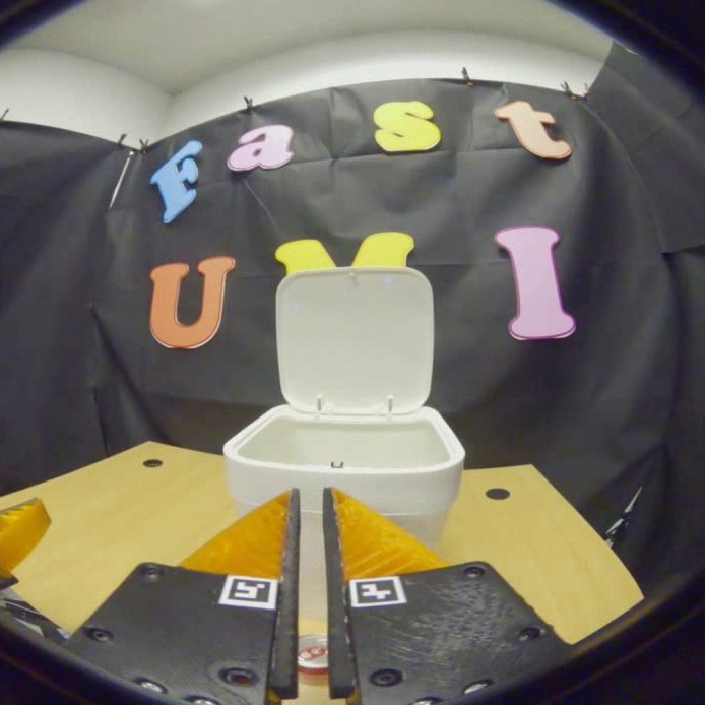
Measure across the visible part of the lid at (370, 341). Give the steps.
Actual size ≈ 19.7 cm
Endpoints: (277, 341), (433, 341)
Apparent size = 433 - 277 = 156 px
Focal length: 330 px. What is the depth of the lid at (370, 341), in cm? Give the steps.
Depth = focal length * actual size / apparent size = 330 * 19.7 / 156 = 41.7 cm
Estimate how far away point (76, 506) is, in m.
0.480
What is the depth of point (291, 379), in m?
0.430
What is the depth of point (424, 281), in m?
0.372
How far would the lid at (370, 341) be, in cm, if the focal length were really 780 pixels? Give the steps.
Depth = focal length * actual size / apparent size = 780 * 19.7 / 156 = 98.5 cm
